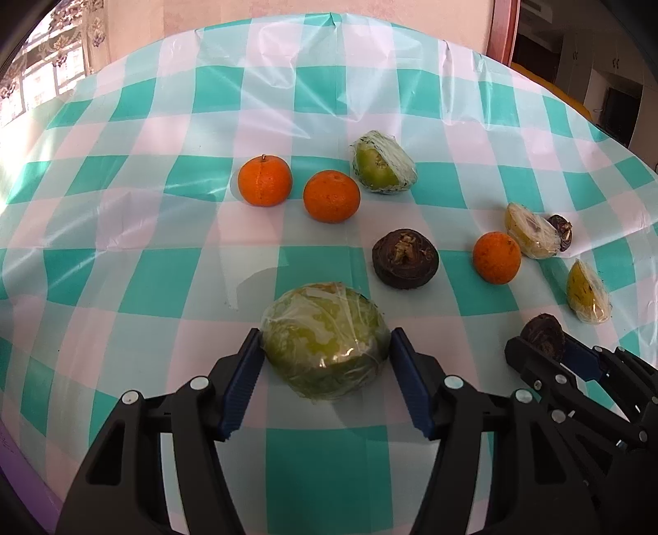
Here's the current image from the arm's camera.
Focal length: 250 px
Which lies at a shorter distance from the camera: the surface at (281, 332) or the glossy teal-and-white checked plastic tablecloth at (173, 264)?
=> surface at (281, 332)
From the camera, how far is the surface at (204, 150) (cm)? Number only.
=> 21.0
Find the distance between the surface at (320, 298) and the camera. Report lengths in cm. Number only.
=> 10.9
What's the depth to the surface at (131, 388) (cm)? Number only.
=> 9.9
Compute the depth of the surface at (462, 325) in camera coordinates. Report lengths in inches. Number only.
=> 5.4
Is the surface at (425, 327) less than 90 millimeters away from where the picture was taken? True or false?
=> false
